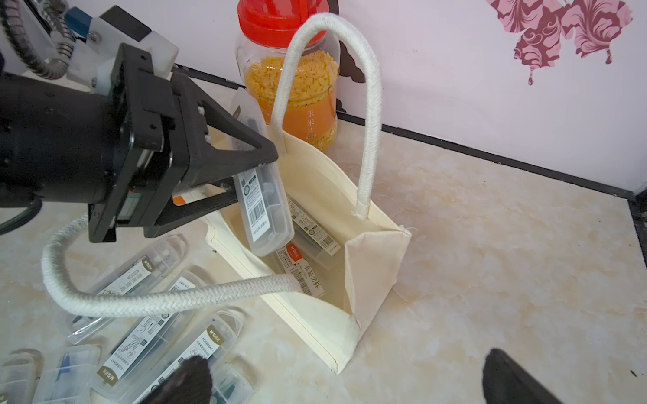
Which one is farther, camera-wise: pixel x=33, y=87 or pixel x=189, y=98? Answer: That would be pixel x=189, y=98.
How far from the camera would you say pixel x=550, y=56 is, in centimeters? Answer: Roughly 39.8 cm from the viewpoint.
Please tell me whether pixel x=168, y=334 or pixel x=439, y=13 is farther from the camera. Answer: That would be pixel x=439, y=13.
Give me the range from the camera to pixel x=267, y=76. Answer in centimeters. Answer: 37.6 cm or so.
